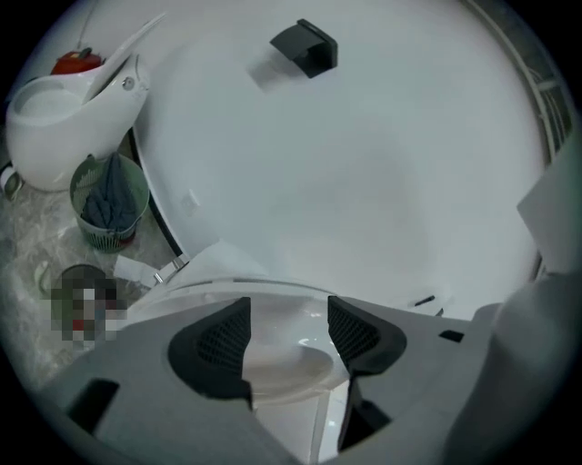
Prompt: Who is nearer to the camera, the spot at 296,103 or the spot at 211,152? Reply in plain English.
Response: Of the spot at 296,103 and the spot at 211,152, nearest the camera position is the spot at 296,103.

Prompt: Please tell me the depth of the spot at 402,218 as seen from the camera. (Unit: cm) Reply in plain English.
Response: The distance from the camera to the spot at 402,218 comes out to 36.3cm.

Prompt: What's the depth to the spot at 290,103? (Unit: cm) Reply in plain English.
Response: Measured from the camera, the spot at 290,103 is 32.8cm away.

Prompt: Distance of the spot at 231,192 from the lens? (Unit: cm) Reply in plain English.
Response: Measured from the camera, the spot at 231,192 is 46.7cm away.

Prompt: Give me the range from the camera to the spot at 393,176. (Unit: cm) Reply in plain English.
Response: From where the picture was taken, the spot at 393,176 is about 33.2cm away.

